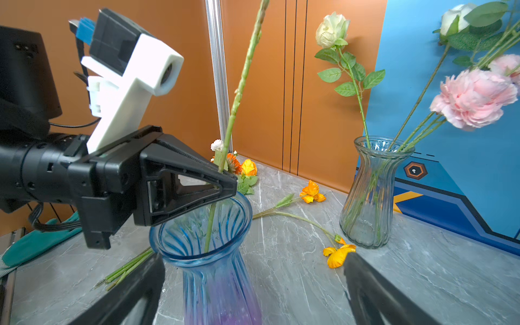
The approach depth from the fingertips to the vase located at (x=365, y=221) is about 24 centimeters.
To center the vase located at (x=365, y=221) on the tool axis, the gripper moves 24 centimeters right and 20 centimeters down.
